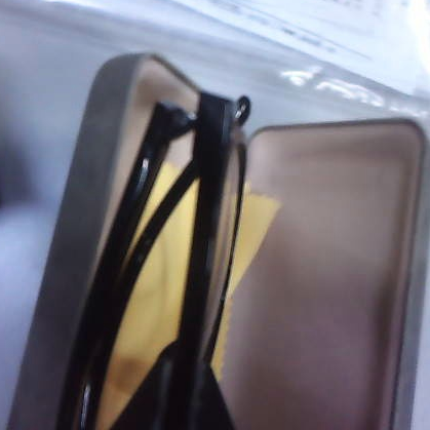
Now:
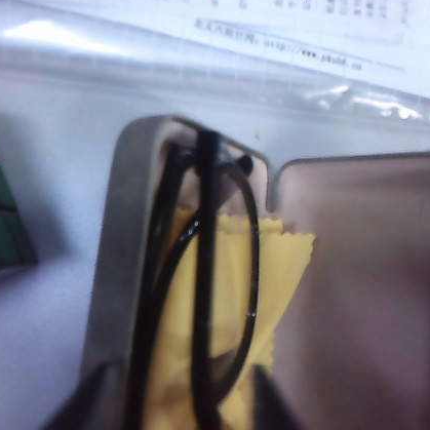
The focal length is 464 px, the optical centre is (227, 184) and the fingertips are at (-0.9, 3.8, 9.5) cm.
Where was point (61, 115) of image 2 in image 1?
[38, 59]
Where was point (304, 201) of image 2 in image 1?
[271, 168]
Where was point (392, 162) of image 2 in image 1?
[357, 129]
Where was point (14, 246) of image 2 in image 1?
out of view
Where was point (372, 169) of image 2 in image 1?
[337, 136]
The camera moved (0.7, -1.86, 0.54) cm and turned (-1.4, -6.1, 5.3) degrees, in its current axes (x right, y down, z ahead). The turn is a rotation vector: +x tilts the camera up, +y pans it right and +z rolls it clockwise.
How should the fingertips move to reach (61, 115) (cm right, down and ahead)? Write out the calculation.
Same point in image 1: (38, 59)
Lens distortion: small
Without the rotation = (38, 59) rotated by (1.4, 6.1, -5.3) degrees = (82, 67)
Shift in y = 67 - 115 = -48 px
Pixels from centre = 67 - 184 = -117 px
Depth = (focal length * move down - pixels from centre * move ahead) / shift = (464 * (-1.86) - (-117) * 0.54) / (-48) = (-863.04 - (-63.18)) / (-48) = -799.86 / (-48) = 16.7 cm
Right of the camera = (x - centre x) * depth / focal length = (61 - 227) * 16.7 / 464 = -6.0 cm
Down from the camera = (y - centre y) * depth / focal length = (115 - 184) * 16.7 / 464 = -2.5 cm
Offset = (right, down, depth) - fingertips = (-6.0, -2.5, 16.7) - (-0.9, 3.8, 9.5) = (-5.1, -6.3, 7.2) cm
Between the fingers? no
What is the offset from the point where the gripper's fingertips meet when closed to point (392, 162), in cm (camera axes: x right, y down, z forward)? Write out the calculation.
Same point in image 1: (357, 129)
Lens distortion: small
Without the rotation = (357, 129) rotated by (1.4, 6.1, -5.3) degrees = (406, 101)
Shift in y = 101 - 162 = -61 px
Pixels from centre = 101 - 184 = -83 px
Depth = (focal length * move down - pixels from centre * move ahead) / shift = (464 * (-1.86) - (-83) * 0.54) / (-61) = (-863.04 - (-44.82)) / (-61) = -818.22 / (-61) = 13.4 cm
Right of the camera = (x - centre x) * depth / focal length = (392 - 227) * 13.4 / 464 = 4.8 cm
Down from the camera = (y - centre y) * depth / focal length = (162 - 184) * 13.4 / 464 = -0.6 cm
Offset = (right, down, depth) - fingertips = (4.8, -0.6, 13.4) - (-0.9, 3.8, 9.5) = (5.7, -4.4, 3.9) cm
Between the fingers? no
